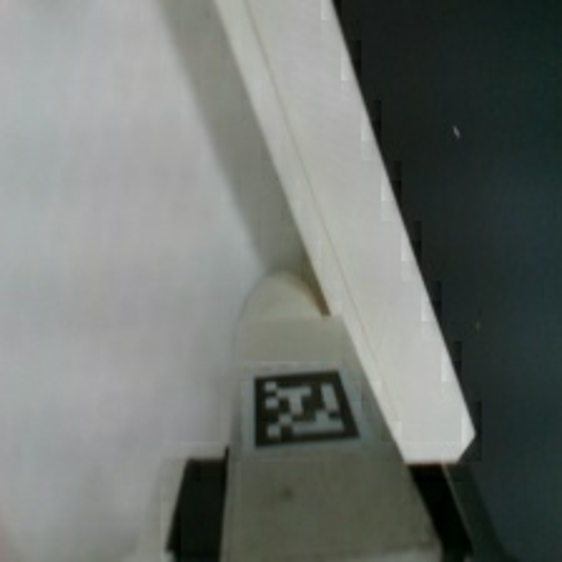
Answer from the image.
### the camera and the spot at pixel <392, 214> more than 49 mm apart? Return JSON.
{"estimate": true}

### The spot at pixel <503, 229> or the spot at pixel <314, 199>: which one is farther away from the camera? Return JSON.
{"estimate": "spot at pixel <503, 229>"}

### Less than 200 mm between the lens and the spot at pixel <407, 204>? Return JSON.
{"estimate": true}

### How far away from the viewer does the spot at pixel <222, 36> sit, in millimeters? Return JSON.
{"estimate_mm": 134}

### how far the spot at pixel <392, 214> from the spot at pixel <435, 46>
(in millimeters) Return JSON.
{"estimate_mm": 50}

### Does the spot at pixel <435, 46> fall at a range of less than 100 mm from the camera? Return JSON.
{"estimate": false}

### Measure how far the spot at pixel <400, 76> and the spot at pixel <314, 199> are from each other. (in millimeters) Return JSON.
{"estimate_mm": 52}

